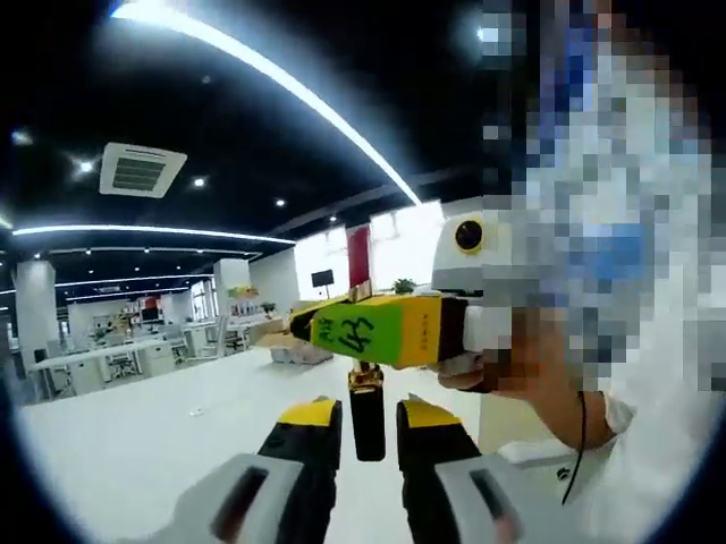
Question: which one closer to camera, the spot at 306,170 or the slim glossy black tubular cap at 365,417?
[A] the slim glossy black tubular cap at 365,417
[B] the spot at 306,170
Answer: [A]

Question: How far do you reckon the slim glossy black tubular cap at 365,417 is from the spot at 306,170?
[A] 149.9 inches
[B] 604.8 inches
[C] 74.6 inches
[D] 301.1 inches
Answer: [A]

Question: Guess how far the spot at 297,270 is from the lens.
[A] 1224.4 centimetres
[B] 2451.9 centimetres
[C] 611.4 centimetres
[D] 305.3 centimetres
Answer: [C]

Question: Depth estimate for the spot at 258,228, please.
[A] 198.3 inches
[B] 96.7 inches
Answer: [A]

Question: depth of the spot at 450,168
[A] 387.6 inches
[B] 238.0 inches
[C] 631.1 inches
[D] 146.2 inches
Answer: [D]

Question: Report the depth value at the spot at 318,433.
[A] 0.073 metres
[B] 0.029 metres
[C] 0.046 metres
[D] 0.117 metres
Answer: [A]

